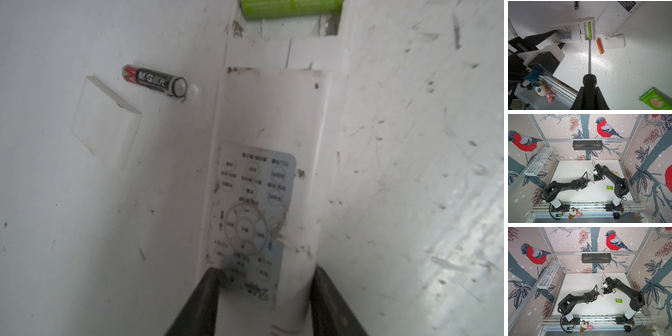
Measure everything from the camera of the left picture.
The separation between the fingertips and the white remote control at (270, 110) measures 2.7 inches.
